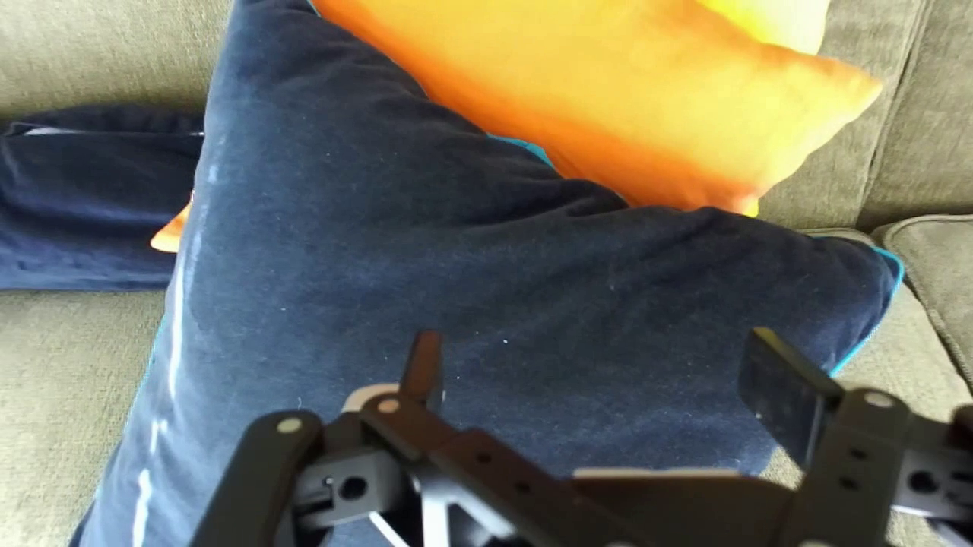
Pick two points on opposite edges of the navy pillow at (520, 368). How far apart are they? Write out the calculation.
Physical size: about 31.7 cm
Opposite edges: (175, 267), (773, 443)
Size in pixels = sqrt((773 - 175)^2 + (443 - 267)^2) = 623 px
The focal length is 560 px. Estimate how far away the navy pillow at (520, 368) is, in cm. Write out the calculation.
Distance from the camera = focal length * physical size / size in pixels = 560 * 31.7 / 623 = 28.5 cm
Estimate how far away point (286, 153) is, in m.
0.271
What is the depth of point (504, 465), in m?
0.089
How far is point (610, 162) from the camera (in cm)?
34.3
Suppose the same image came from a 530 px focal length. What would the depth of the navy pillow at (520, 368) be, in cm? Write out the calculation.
Distance from the camera = focal length * physical size / size in pixels = 530 * 31.7 / 623 = 27.0 cm
